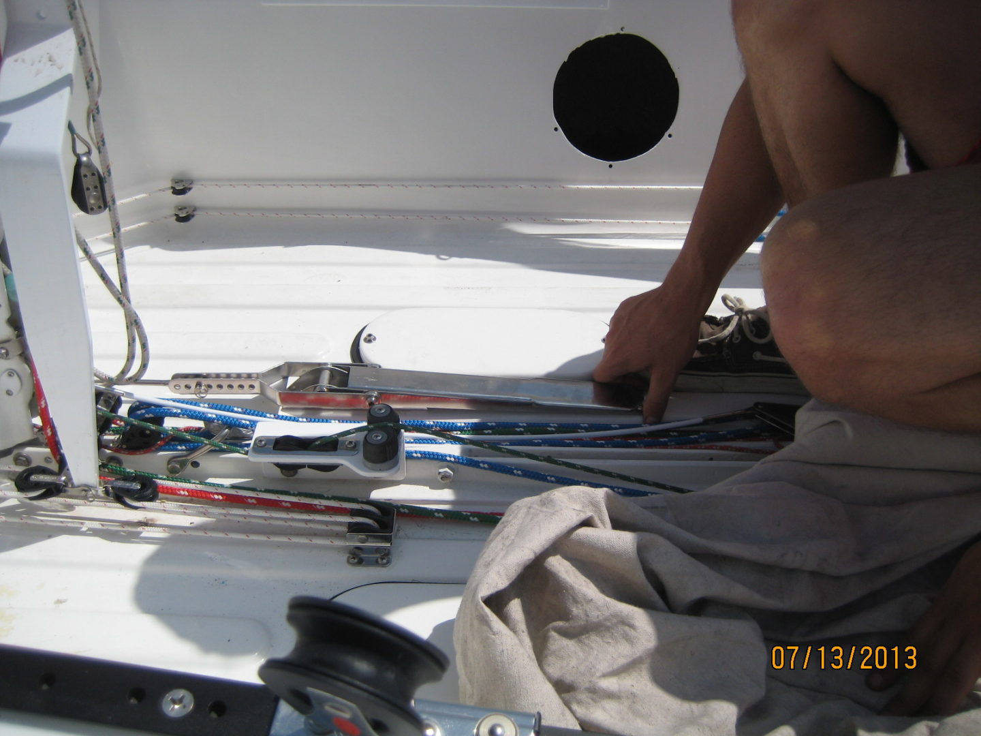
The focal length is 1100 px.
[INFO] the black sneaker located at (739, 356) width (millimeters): 115
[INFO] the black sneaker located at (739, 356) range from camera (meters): 1.40
